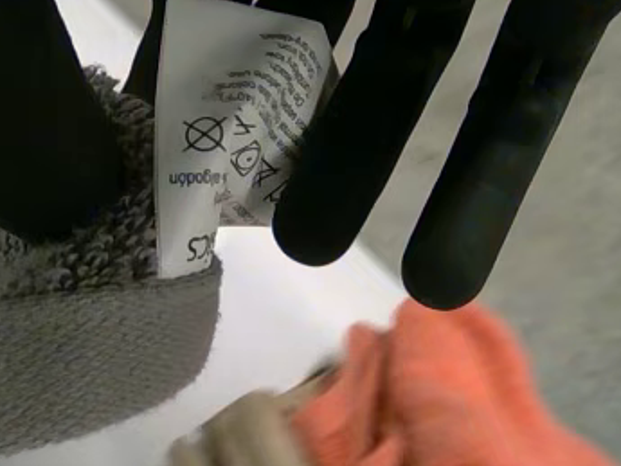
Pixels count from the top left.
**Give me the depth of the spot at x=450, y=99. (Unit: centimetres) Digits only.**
64.3

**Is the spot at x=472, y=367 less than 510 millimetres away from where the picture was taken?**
Yep.

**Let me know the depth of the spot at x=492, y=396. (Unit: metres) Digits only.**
0.353

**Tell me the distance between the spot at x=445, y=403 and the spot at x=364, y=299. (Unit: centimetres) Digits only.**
32.2

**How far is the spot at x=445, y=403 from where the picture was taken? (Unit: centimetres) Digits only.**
28.4

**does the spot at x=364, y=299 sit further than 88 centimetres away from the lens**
Nope.

